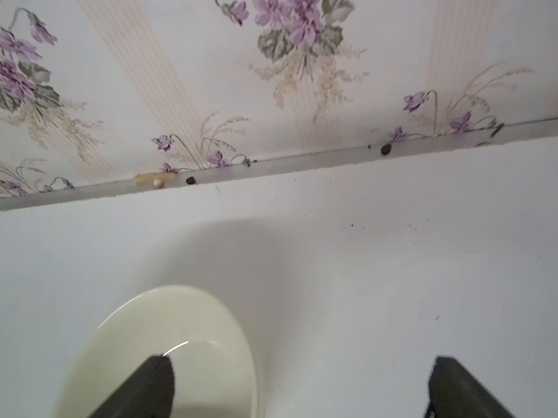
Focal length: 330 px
Is the cream-white bowl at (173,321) located on the left relative to the gripper in this image? Return JSON. Answer: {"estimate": true}
How far is the cream-white bowl in front of your fingers, counting only the gripper's forward direction? Report lengths in metres. Return JSON. Answer: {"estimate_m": 0.099}
